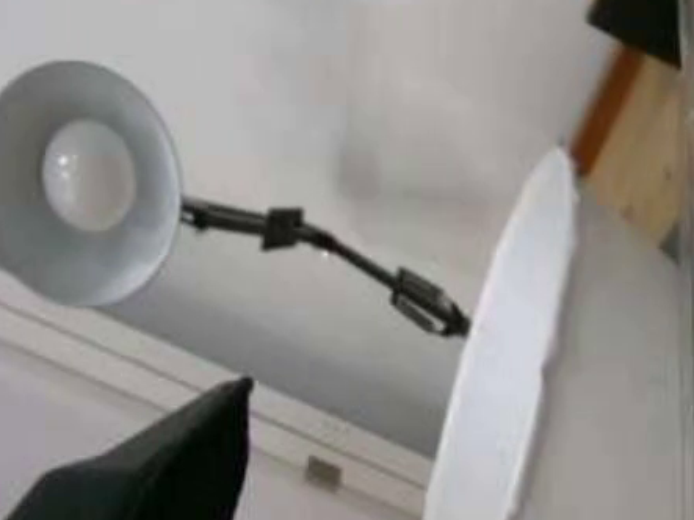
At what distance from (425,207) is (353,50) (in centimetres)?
16.1

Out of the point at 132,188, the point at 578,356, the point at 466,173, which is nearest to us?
the point at 578,356

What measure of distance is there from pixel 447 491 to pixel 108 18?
56.1 cm

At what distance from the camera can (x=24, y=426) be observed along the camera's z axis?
1003 millimetres

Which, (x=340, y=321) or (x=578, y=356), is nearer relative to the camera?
(x=578, y=356)

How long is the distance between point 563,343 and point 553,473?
0.137 ft

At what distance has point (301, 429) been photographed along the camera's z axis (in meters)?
0.982

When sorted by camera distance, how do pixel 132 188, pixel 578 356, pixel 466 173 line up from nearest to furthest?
pixel 578 356, pixel 132 188, pixel 466 173

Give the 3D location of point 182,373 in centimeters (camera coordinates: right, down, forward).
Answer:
(-19.6, 10.9, 98.7)

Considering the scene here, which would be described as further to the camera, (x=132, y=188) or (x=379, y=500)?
(x=379, y=500)

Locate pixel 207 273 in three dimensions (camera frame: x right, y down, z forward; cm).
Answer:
(-16.7, 1.7, 100.6)

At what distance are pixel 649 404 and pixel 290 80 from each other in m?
0.585

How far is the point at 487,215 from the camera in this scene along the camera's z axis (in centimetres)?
85.3

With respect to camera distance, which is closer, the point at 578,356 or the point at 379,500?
the point at 578,356

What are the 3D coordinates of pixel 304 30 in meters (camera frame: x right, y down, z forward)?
(-0.037, -0.168, 0.802)

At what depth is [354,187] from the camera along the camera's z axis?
889mm

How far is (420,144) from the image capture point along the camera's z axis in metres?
0.835

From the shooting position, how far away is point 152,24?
2.785 ft

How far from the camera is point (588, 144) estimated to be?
68.6 centimetres

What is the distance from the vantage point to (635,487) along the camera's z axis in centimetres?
31.2

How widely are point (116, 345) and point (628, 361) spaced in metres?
0.779

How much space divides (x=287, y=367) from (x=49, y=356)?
0.912ft

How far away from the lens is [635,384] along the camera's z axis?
0.318 metres
